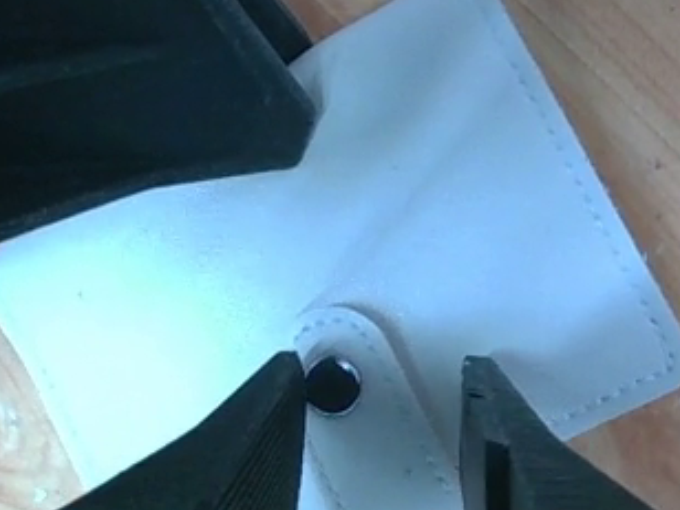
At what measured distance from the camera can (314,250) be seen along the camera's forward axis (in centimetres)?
16.0

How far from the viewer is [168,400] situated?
171 mm

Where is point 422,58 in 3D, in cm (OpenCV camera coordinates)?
(1.4, -3.2, 15.3)

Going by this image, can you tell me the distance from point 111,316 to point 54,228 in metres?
0.019

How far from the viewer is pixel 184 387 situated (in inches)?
6.66

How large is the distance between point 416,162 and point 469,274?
20mm

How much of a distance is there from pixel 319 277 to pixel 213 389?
2.8 cm

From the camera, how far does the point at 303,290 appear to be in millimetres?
160

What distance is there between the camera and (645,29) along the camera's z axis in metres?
0.153

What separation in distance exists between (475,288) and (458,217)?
1.2 cm

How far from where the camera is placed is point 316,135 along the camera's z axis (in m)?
0.158

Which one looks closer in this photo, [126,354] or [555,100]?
[555,100]

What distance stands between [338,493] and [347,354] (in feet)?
0.077

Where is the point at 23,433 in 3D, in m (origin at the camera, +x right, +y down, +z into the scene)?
(-0.062, 0.035, 0.192)

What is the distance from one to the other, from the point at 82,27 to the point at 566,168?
0.248 feet

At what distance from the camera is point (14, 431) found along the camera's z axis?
0.193 metres

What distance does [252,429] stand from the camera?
10.9 cm

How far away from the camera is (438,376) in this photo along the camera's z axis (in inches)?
6.10

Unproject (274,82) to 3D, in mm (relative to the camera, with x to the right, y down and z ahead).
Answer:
(-9, -26, 143)
